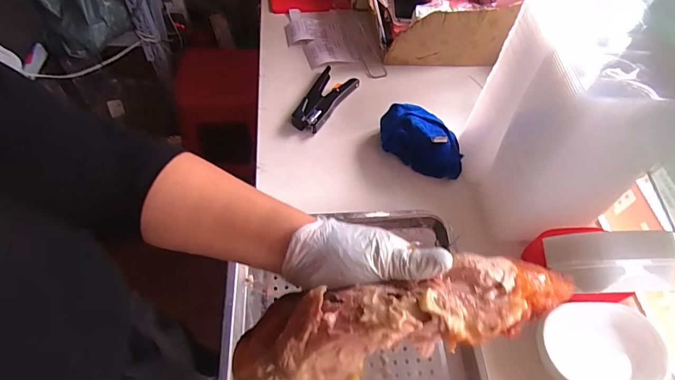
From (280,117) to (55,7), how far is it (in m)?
0.813

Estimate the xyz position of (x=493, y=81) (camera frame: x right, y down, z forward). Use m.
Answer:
(0.263, -0.181, 0.651)

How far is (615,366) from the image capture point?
63.4 centimetres

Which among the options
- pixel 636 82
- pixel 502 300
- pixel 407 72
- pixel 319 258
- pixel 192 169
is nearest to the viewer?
pixel 502 300

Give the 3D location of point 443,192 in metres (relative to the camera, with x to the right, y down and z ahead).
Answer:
(0.198, 0.004, 0.734)

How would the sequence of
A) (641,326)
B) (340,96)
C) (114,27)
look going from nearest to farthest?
(641,326) → (340,96) → (114,27)

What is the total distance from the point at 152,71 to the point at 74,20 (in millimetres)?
262

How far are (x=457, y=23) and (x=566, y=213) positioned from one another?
1.379 ft

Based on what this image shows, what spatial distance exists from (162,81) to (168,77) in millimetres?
29

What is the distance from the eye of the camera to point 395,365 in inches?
21.02

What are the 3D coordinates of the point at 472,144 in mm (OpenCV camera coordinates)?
(252, -85, 727)

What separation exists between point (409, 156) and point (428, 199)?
3.52 inches

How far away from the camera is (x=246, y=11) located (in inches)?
61.02

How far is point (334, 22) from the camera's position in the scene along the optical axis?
3.344 feet

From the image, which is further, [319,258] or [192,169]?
[192,169]

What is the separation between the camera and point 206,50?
1.326 metres

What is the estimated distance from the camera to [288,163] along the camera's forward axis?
77.5 centimetres

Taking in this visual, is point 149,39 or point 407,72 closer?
point 407,72

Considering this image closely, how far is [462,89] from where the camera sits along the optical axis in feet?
2.882

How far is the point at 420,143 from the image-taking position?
0.717 meters

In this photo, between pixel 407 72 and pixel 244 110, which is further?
pixel 244 110

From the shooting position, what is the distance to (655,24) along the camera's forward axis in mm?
550

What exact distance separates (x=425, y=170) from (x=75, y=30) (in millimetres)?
1042
